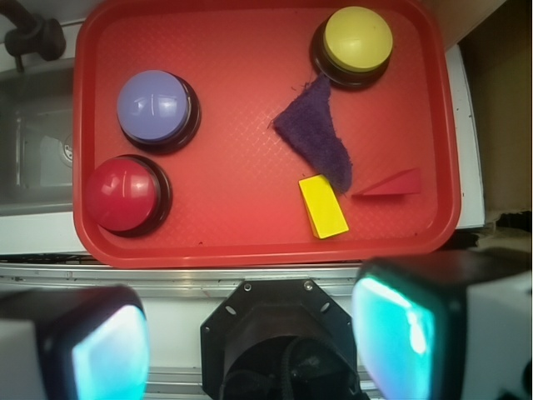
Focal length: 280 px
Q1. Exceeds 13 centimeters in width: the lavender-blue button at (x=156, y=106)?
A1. no

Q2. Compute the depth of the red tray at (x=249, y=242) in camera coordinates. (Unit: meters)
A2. roughly 0.286 meters

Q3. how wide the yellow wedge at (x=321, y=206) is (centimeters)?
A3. roughly 3.2 centimeters

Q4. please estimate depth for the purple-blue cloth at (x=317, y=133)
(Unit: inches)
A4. roughly 10.9 inches

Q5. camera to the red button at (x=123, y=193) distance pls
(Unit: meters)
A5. roughly 0.254 meters

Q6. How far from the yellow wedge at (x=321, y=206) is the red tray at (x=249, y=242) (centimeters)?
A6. roughly 8.3 centimeters

